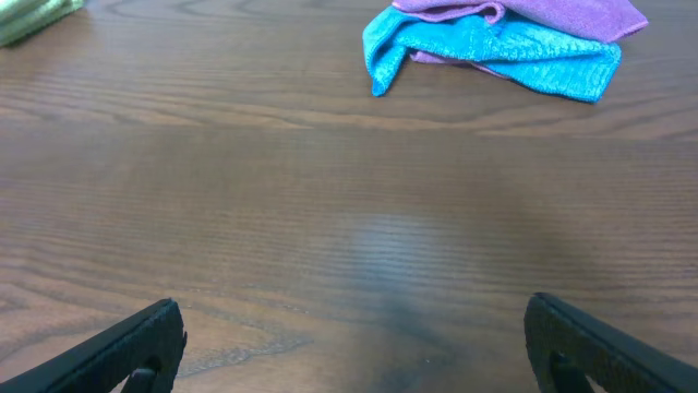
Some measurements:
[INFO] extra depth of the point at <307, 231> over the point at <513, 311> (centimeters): 4.4
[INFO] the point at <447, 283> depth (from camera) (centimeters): 21.9
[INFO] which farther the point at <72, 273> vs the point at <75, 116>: point at <75, 116>
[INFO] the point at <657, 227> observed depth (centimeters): 23.1
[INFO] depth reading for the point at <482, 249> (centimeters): 23.1
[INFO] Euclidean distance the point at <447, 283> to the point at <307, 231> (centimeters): 10.0
